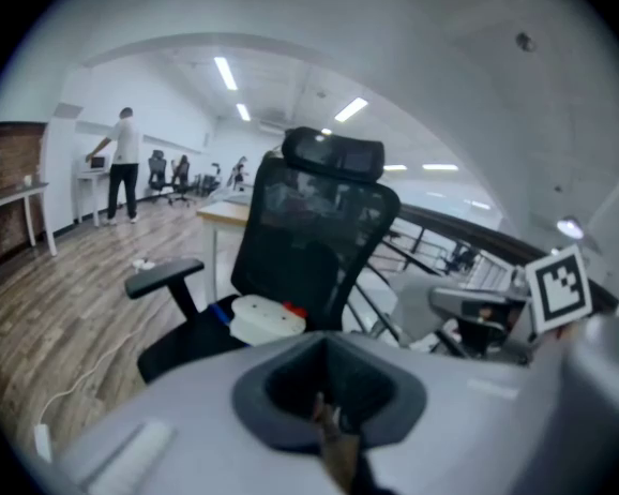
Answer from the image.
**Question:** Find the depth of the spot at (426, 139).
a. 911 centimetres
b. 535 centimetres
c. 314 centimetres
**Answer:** c. 314 centimetres

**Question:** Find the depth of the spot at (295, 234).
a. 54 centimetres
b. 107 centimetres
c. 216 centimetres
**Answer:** a. 54 centimetres

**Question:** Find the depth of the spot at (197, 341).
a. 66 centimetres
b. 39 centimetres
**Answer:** b. 39 centimetres

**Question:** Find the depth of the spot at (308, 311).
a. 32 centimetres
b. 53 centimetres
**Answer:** b. 53 centimetres

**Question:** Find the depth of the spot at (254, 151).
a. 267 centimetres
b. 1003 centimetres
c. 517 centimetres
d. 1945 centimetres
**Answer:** c. 517 centimetres

